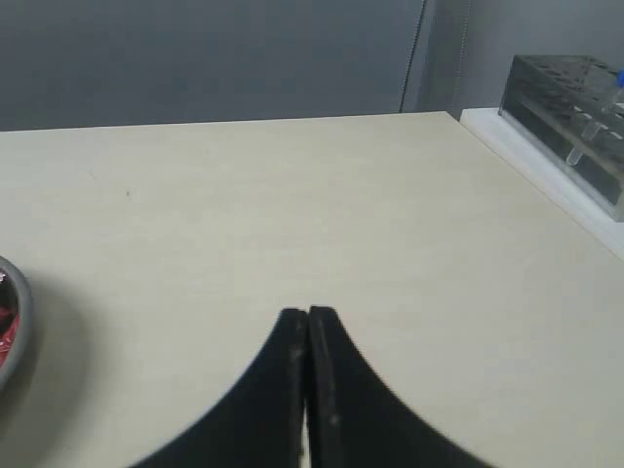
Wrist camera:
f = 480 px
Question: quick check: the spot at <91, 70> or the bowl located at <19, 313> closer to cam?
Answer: bowl located at <19, 313>

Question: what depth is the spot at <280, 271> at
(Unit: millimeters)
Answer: 410

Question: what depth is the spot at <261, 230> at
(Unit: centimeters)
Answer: 45.7

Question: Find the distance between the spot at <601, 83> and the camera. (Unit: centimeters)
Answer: 54.0

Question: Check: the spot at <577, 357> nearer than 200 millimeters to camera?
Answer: Nope

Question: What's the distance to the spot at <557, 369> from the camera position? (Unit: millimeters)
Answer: 335

